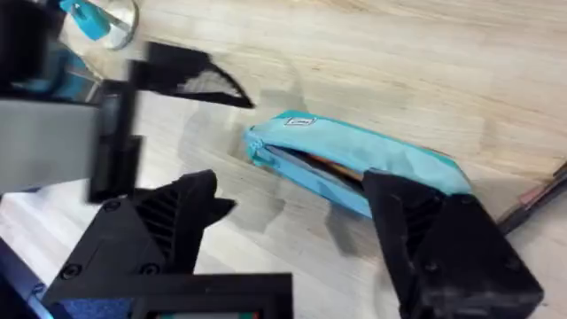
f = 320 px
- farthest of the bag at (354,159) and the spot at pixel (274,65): the spot at pixel (274,65)
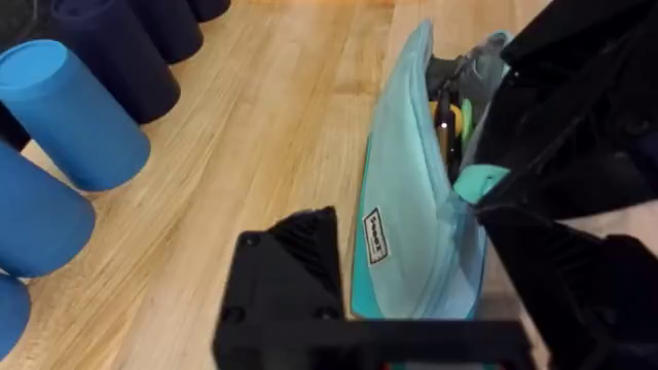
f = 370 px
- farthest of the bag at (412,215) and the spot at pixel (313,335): the bag at (412,215)
